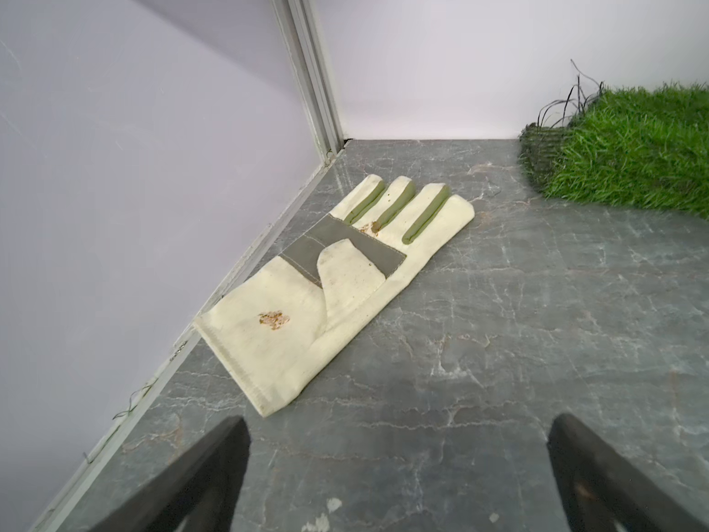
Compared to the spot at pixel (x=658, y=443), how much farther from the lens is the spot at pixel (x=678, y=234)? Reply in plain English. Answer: Relative to the camera, the spot at pixel (x=678, y=234) is deeper than the spot at pixel (x=658, y=443) by 75 millimeters.
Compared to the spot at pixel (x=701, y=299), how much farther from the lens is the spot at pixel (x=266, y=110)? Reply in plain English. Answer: Relative to the camera, the spot at pixel (x=266, y=110) is deeper than the spot at pixel (x=701, y=299) by 232 millimeters.
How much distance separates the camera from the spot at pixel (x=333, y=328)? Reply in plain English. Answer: The image puts the spot at pixel (x=333, y=328) at a depth of 247 millimeters.
